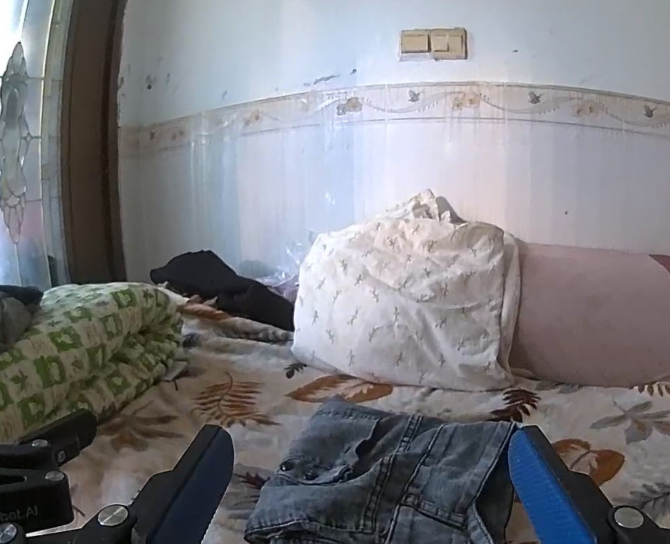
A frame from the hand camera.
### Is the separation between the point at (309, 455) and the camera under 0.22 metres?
no

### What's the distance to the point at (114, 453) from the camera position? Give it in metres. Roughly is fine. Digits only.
0.43

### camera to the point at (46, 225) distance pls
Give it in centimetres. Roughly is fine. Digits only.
104

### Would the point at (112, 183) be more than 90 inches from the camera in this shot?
no

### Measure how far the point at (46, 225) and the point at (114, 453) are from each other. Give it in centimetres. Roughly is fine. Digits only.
92

